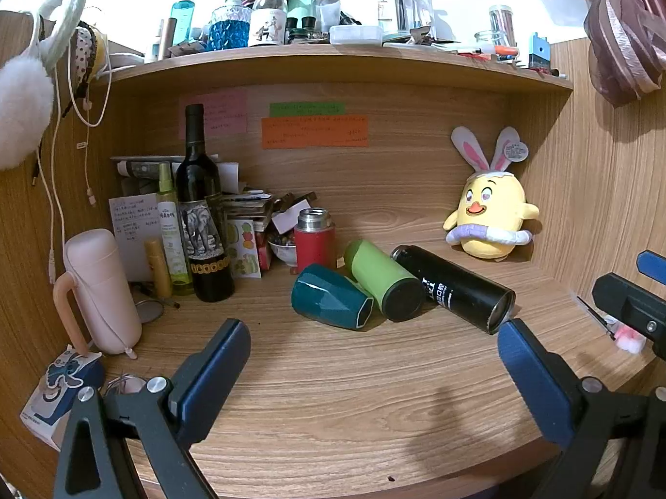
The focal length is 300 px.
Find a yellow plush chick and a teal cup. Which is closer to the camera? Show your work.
Yellow plush chick: at (486, 224), depth ≈ 51.6 cm
Teal cup: at (325, 296), depth ≈ 35.1 cm
Depths: 35.1 < 51.6
Answer: teal cup
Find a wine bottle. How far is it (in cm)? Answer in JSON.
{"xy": [198, 184], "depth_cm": 34.7}
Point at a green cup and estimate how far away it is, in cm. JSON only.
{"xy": [400, 294], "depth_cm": 36.8}
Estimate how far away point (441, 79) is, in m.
0.456
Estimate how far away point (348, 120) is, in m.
0.541
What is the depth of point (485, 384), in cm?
27.0
